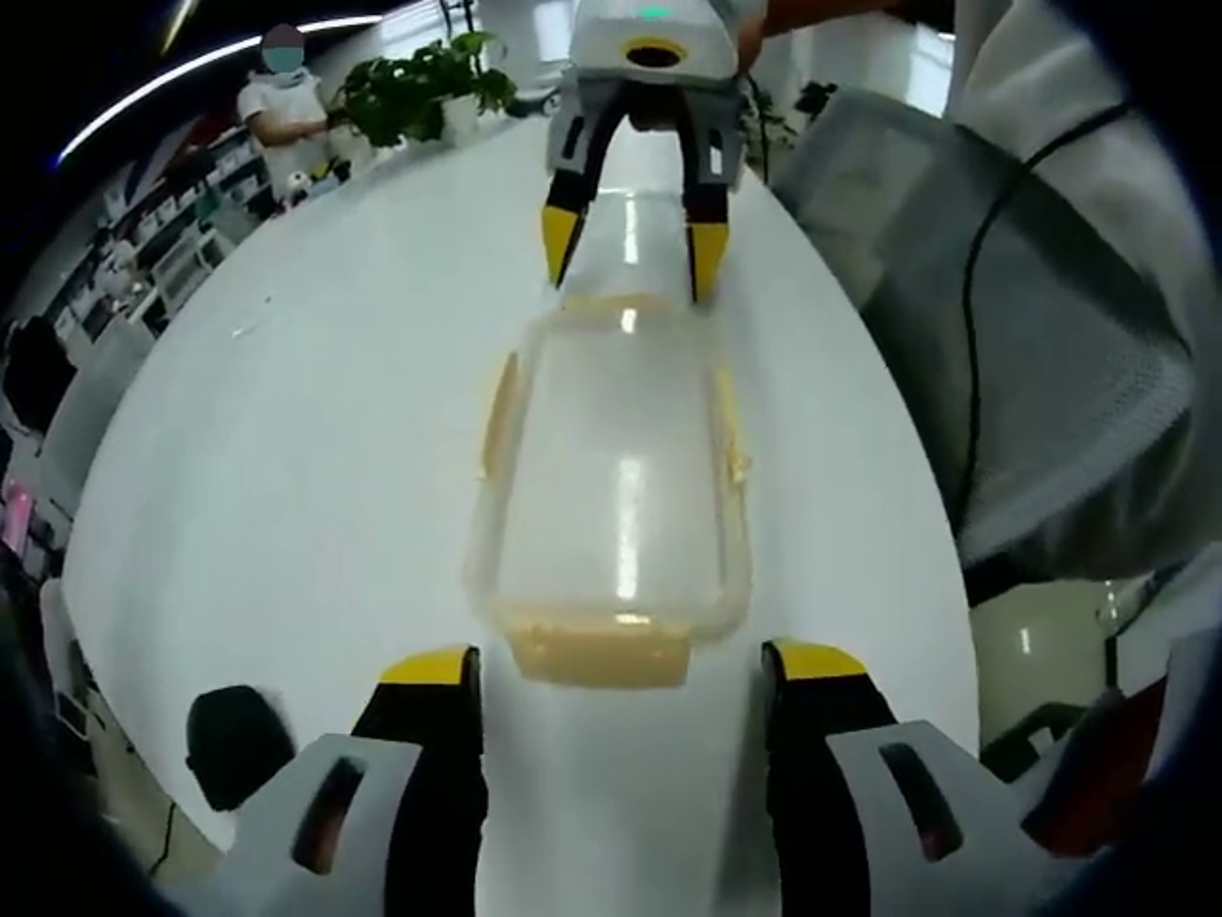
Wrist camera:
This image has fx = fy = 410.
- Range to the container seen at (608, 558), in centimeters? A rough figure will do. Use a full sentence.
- The container seen at (608, 558) lies at roughly 16 centimeters from the camera.
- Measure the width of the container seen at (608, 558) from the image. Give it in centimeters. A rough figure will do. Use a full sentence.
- To fit around the container seen at (608, 558), the fingers should spread 12 centimeters.
